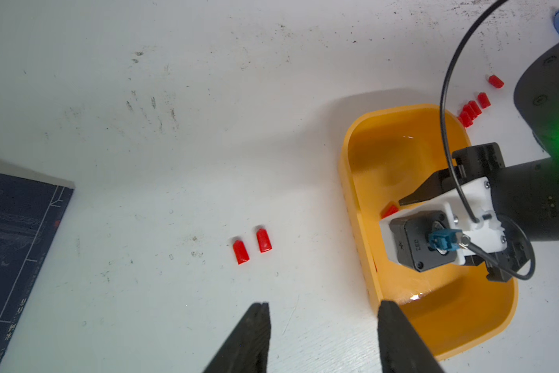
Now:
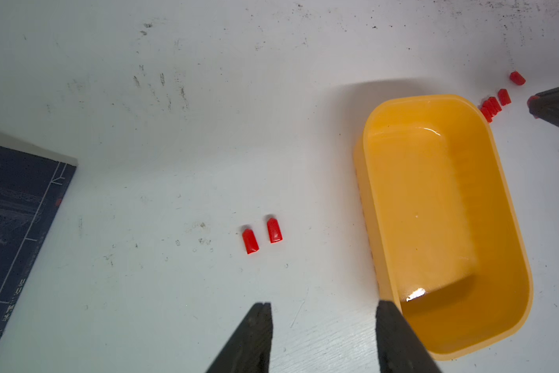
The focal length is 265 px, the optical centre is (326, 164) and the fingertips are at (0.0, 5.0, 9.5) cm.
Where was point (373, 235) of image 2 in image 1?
[359, 241]
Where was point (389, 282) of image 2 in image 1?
[374, 288]
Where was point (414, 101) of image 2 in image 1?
[393, 112]
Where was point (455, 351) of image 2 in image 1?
[447, 352]
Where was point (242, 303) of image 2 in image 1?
[235, 312]
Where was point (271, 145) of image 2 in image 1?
[258, 159]
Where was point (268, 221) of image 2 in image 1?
[257, 232]
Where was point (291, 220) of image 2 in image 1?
[280, 229]
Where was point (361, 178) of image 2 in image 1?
[345, 187]
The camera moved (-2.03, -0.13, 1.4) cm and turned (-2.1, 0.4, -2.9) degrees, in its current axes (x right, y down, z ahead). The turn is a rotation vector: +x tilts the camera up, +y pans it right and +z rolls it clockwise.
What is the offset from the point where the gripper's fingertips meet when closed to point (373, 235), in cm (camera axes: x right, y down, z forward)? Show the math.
In image 1: (359, 241)
Lens distortion: small
With the camera's turn undone = (359, 241) rotated by (2.1, -0.4, 2.9) degrees = (353, 232)
Disparity in x = 353 - 373 = -20 px
Pixels from centre = 353 - 326 = 27 px
Depth = (focal length * move right - pixels from centre * move ahead) / disparity = (265 * (-2.03) - 27 * 1.4) / (-20) = (-537.95 - 37.8) / (-20) = -575.75 / (-20) = 28.8 cm
Right of the camera: about 5.1 cm
Down from the camera: about 7.2 cm
From the fingertips = (right, down, depth) - fingertips = (5.1, 7.2, 28.8) - (0.0, 5.0, 9.5) = (5.1, 2.2, 19.3) cm
If I closed now, would that point be between the fingertips? no
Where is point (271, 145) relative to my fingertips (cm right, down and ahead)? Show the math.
In image 1: (258, 159)
Lens distortion: small
With the camera's turn undone = (258, 159) rotated by (2.1, -0.4, 2.9) degrees = (257, 146)
Disparity in x = 257 - 271 = -14 px
Pixels from centre = 257 - 326 = -69 px
Depth = (focal length * move right - pixels from centre * move ahead) / disparity = (265 * (-2.03) - (-69) * 1.4) / (-14) = (-537.95 - (-96.6)) / (-14) = -441.35 / (-14) = 31.5 cm
Right of the camera: about -6.5 cm
Down from the camera: about -2.1 cm
From the fingertips = (right, down, depth) - fingertips = (-6.5, -2.1, 31.5) - (0.0, 5.0, 9.5) = (-6.5, -7.1, 22.0) cm
If I closed now, would that point be between the fingertips? no
